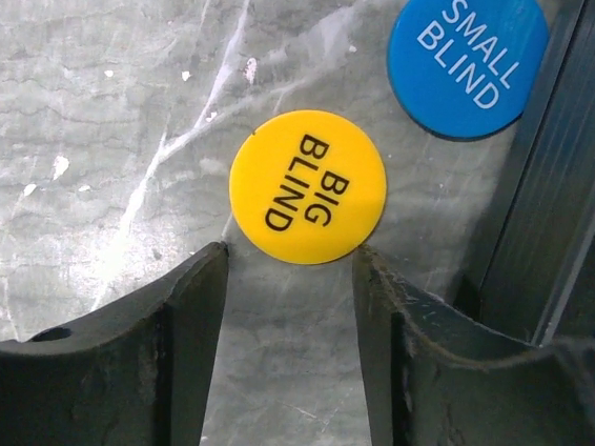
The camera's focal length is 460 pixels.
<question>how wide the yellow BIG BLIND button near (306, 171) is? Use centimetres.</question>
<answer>4.9</answer>
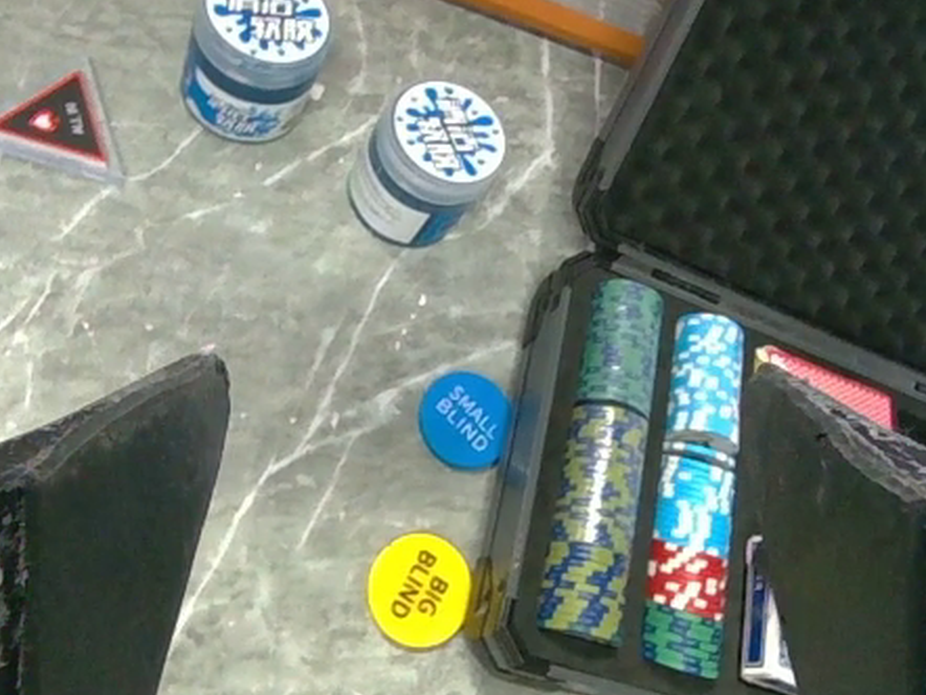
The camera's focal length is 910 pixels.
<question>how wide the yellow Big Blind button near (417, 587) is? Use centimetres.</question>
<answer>4.8</answer>
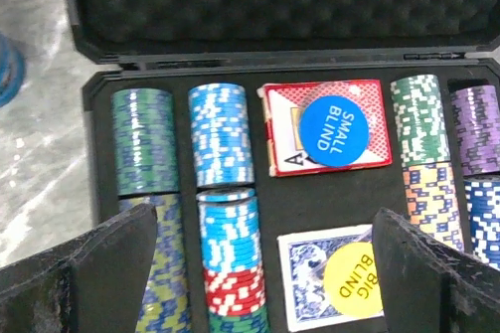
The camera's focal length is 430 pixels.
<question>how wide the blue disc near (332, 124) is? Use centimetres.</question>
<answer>4.8</answer>
